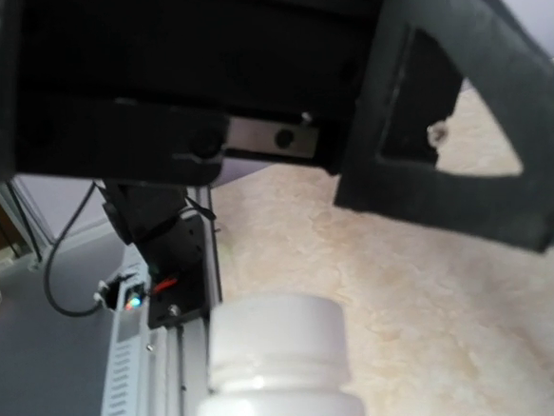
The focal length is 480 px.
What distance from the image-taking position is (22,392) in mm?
478

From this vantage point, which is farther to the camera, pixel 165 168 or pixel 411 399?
pixel 411 399

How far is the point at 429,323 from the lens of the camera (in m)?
0.391

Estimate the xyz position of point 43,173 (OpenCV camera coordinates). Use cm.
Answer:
(-5.3, -0.8, 10.3)

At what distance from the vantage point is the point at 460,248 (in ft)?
1.472

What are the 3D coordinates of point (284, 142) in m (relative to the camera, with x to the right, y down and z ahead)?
(0.002, -0.018, 0.132)

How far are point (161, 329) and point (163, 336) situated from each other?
0.037 feet

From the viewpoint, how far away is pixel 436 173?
8.5cm

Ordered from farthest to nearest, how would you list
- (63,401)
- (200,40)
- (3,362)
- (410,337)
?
(3,362) → (63,401) → (410,337) → (200,40)

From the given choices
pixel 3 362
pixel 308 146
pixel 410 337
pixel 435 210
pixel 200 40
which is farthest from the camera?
pixel 3 362

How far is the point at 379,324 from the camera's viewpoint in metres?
0.410

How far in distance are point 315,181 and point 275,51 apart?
1.769ft

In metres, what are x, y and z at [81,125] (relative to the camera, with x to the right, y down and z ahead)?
(-0.043, -0.018, 0.101)

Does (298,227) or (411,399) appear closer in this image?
(411,399)

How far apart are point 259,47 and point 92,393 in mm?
442

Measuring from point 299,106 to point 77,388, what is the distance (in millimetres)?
452

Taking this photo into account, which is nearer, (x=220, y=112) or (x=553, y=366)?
(x=220, y=112)

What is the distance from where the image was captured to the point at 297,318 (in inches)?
3.44

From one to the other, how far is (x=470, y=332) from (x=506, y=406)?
0.238 feet

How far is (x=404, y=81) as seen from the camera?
100mm

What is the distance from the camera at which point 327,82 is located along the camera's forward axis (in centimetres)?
11.8

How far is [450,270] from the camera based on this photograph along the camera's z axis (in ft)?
1.414

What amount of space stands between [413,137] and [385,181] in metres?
0.014
